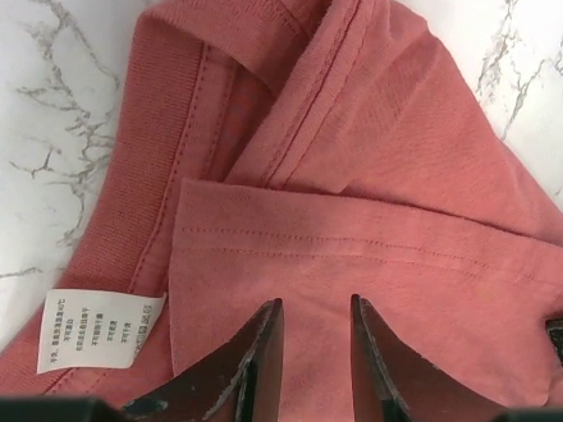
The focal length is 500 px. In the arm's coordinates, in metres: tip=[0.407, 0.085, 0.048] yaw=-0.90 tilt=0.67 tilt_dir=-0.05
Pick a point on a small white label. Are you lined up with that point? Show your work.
Small white label: at (91, 329)
Spot straight below the gripper: (284, 282)
Error right in the picture ≈ -0.060 m
Error up in the picture ≈ -0.005 m
Picture right, in the arm's axes = (cos(yaw), sin(yaw)) = (cos(-0.90), sin(-0.90)) = (0.622, -0.783)
Picture up, in the arm's axes = (-sin(yaw), cos(yaw)) = (0.783, 0.622)
Move = error right · picture right + error up · picture up = -0.060 · (0.622, -0.783) + (-0.005) · (0.783, 0.622) = (-0.041, 0.044) m
Target = tip + move = (0.407, 0.085) + (-0.041, 0.044) = (0.366, 0.129) m
Length of the move = √((-0.041)² + 0.044²) = 0.060 m
Lined up (within 0.02 m)? 0.060 ≥ 0.02, so no
